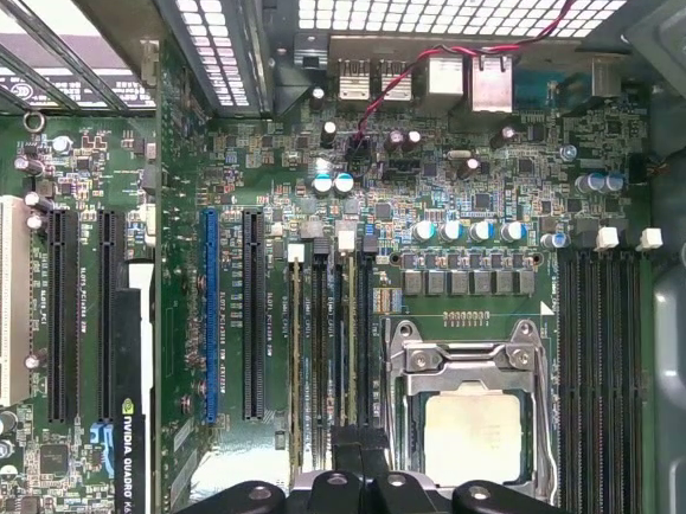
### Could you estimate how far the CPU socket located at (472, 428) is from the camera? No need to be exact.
0.21 m

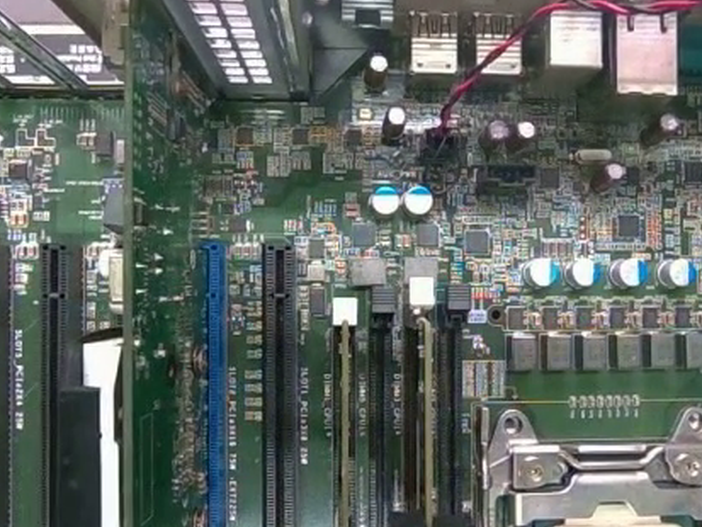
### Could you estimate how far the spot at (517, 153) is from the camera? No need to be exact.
0.20 m

